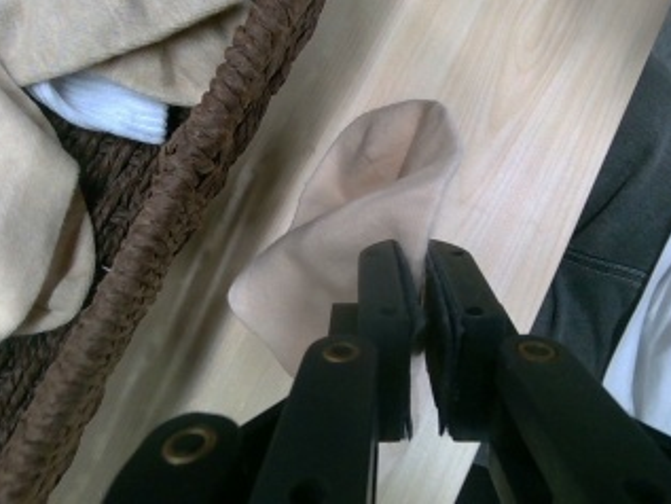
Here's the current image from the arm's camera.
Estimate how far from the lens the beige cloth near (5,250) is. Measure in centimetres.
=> roughly 15 centimetres
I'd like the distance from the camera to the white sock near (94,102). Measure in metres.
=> roughly 0.17 metres
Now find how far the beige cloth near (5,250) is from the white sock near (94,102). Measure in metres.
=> roughly 0.06 metres
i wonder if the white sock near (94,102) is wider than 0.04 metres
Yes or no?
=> no
